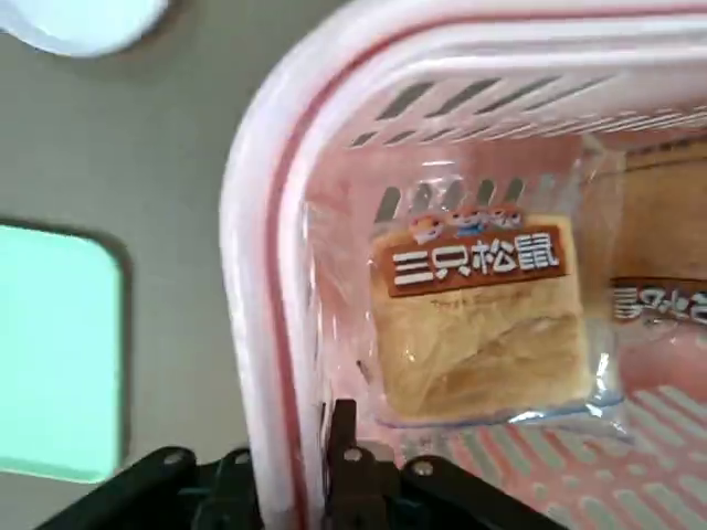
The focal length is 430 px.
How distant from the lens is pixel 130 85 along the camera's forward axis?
0.363 m

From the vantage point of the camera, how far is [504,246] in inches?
8.55

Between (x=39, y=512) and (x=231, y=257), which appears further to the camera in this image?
(x=39, y=512)

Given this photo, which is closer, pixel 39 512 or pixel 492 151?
pixel 492 151

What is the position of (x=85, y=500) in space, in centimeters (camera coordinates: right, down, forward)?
(-5.8, 5.1, 9.2)

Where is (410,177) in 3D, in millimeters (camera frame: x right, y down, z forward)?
(28, -46, 220)

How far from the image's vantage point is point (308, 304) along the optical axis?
0.081 metres

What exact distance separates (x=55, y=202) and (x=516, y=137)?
1.315 ft

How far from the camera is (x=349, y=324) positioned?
8.86 inches

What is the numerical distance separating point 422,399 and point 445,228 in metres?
0.092

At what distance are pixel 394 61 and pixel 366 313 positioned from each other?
0.171 metres

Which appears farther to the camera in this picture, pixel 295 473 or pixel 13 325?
pixel 13 325

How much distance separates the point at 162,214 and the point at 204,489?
1.113 ft

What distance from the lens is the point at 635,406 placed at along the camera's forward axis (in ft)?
0.755

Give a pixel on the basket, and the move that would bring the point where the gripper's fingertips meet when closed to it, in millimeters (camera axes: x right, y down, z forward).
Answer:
[260, 332], offset (-8, -43, -80)

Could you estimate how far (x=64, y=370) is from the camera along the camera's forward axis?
0.428 m

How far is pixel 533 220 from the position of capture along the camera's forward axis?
0.719 feet

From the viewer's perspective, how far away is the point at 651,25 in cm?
7.1
